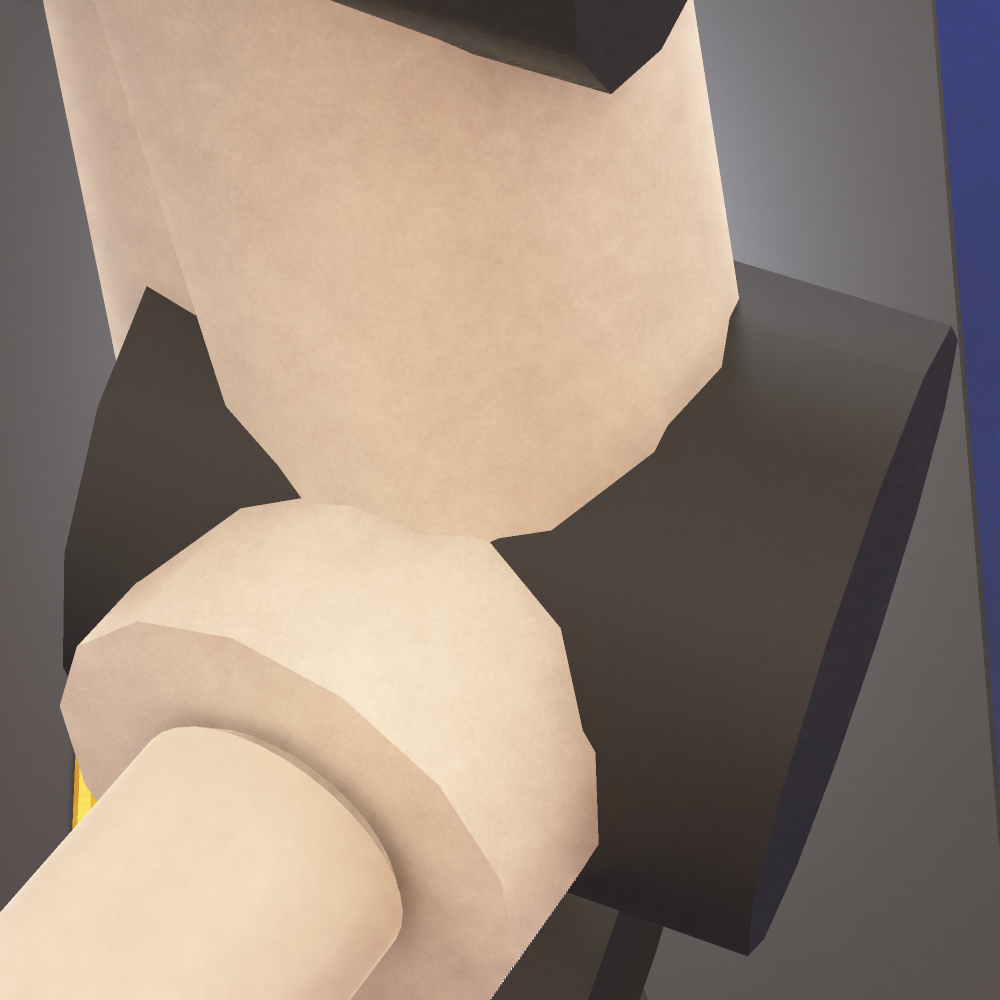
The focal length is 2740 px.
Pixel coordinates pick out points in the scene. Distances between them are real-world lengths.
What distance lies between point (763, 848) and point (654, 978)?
0.386 metres

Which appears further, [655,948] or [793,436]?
[655,948]

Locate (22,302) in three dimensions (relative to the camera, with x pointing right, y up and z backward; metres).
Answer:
(-0.160, 0.066, -0.921)

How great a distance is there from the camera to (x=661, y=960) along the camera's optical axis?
2.540ft

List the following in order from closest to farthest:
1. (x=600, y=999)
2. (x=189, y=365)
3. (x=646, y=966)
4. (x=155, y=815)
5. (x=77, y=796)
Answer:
(x=155, y=815)
(x=189, y=365)
(x=600, y=999)
(x=646, y=966)
(x=77, y=796)

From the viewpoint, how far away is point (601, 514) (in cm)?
39.1

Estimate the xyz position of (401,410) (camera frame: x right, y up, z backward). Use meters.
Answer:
(-0.014, 0.012, -0.376)

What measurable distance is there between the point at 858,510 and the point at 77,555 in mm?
117

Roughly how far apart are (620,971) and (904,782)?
20.5cm

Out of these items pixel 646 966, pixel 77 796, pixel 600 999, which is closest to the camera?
pixel 600 999

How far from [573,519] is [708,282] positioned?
0.039 m

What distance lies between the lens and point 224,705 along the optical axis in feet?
1.276

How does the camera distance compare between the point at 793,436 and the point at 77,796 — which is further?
the point at 77,796

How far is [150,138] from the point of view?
1.206ft

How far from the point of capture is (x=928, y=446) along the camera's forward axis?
455 millimetres

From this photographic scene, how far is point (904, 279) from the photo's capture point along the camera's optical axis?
0.938 metres

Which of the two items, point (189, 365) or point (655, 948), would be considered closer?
point (189, 365)

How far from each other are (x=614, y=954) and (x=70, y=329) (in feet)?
1.252

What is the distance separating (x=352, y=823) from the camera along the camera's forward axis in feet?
1.258

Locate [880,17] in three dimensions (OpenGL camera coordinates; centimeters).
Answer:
(14.2, 17.9, -102.0)

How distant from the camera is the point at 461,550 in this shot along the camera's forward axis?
1.279 ft

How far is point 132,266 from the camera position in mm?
408

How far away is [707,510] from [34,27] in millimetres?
670
